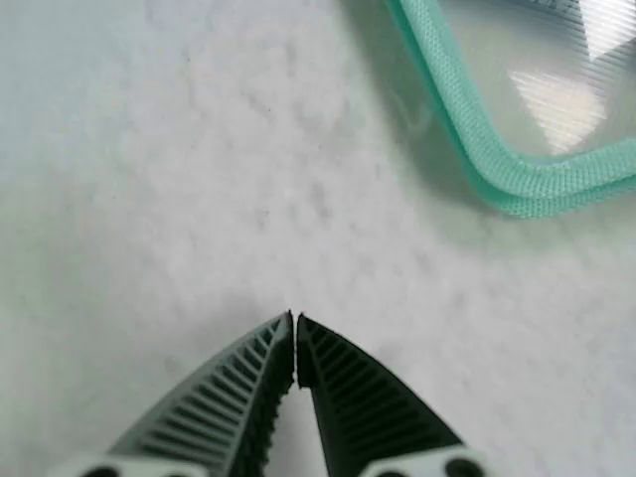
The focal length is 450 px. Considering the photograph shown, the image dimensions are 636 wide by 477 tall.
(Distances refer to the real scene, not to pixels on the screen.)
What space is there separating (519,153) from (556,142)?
16mm

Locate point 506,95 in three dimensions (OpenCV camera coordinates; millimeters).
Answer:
(73, -57, 177)

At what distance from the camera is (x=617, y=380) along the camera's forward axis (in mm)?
159

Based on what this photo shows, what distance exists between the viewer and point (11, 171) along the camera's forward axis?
197 millimetres

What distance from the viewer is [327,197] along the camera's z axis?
7.14 inches

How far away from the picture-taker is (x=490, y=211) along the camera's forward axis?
0.173 metres

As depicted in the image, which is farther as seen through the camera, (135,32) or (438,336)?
(135,32)

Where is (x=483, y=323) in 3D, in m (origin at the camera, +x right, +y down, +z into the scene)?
(0.061, 0.031, 0.168)

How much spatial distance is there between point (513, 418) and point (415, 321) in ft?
0.154

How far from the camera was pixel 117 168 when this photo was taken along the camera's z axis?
193 millimetres

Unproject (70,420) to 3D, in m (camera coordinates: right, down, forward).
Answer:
(-0.099, 0.071, 0.177)

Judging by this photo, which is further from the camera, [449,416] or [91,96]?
[91,96]

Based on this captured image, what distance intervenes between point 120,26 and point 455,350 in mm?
199

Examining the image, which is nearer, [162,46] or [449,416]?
[449,416]

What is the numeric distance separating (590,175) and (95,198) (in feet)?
0.633

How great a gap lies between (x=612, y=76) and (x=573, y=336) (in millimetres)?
101

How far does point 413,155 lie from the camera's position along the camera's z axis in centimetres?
18.0

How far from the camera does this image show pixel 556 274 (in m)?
0.168

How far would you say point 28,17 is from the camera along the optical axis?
0.208 metres

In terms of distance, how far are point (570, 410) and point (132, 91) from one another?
0.707 ft

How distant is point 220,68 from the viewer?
0.195m
